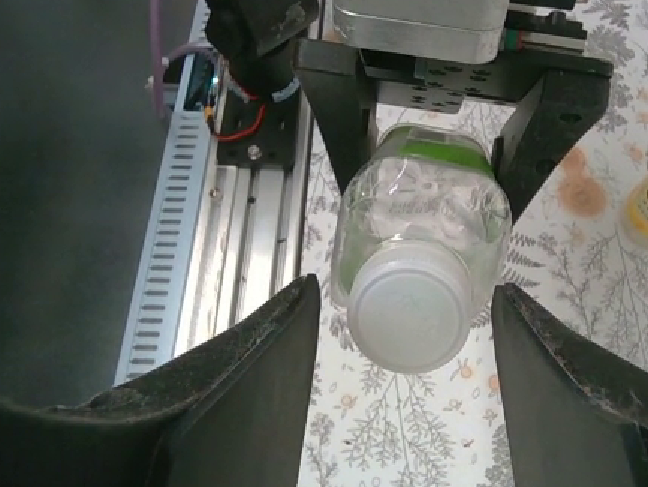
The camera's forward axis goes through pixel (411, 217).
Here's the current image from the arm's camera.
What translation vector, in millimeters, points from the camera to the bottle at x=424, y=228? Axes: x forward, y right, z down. (170, 4, 3)
